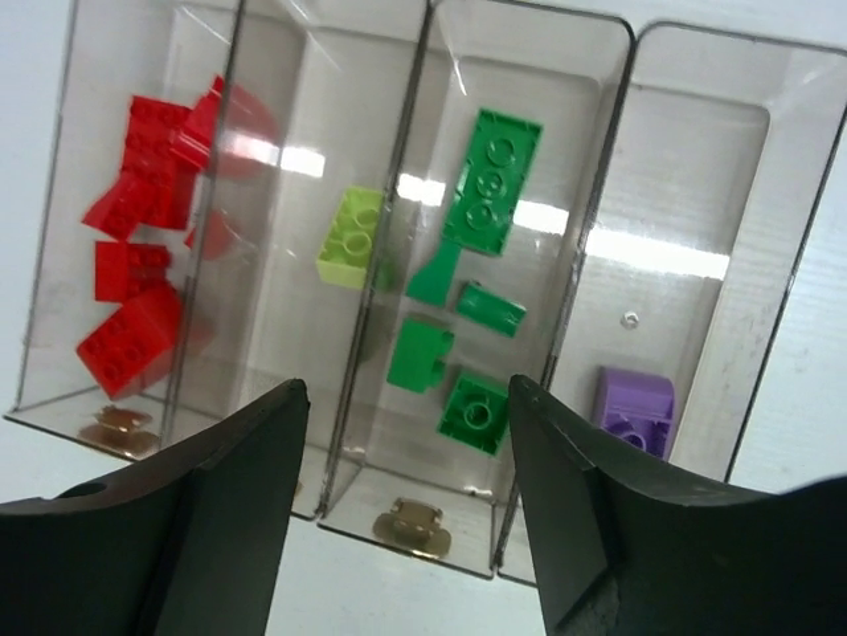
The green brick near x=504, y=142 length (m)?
It's about 0.064m long.
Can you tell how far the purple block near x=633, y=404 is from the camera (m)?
Looks like 0.242m.
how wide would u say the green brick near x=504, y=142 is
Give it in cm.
About 2.9cm.
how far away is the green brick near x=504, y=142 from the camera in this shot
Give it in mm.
About 248mm from the camera.
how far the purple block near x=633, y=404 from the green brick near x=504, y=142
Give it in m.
It's about 0.137m.
